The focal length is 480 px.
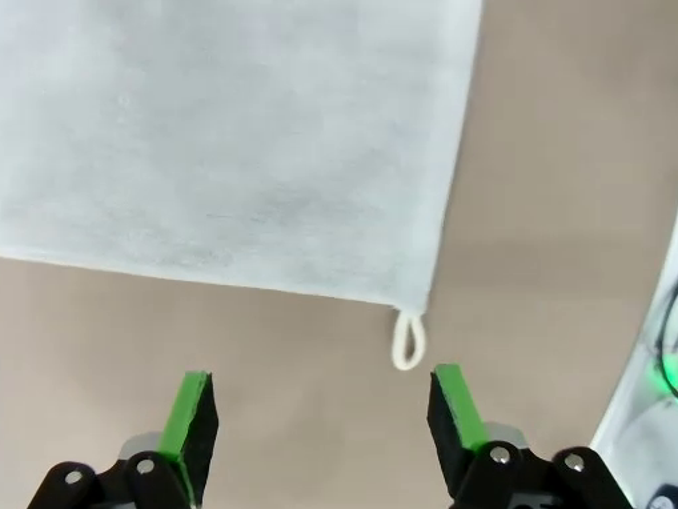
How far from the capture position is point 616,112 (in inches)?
8.44

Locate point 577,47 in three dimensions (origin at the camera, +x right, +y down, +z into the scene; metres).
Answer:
(0.119, -0.102, 0.205)

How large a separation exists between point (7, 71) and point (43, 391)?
0.741ft

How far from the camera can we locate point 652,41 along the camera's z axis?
0.199 m

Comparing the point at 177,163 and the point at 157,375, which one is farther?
the point at 157,375

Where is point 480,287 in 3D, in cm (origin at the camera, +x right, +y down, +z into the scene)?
(7.6, 1.7, 25.3)

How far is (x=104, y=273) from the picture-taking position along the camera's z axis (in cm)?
26.3

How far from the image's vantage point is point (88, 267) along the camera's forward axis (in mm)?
263

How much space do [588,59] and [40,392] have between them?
41.2cm

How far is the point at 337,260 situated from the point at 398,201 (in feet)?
0.145

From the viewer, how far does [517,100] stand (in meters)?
0.217

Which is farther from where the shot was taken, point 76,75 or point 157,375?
point 157,375

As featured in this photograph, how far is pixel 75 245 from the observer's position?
0.847ft

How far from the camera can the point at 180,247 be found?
0.255 m

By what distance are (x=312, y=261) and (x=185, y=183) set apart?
7.8 cm

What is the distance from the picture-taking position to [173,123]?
0.231 meters

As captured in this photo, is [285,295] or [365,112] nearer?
[365,112]

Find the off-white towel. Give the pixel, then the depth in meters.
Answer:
(205, 103), 0.227 meters
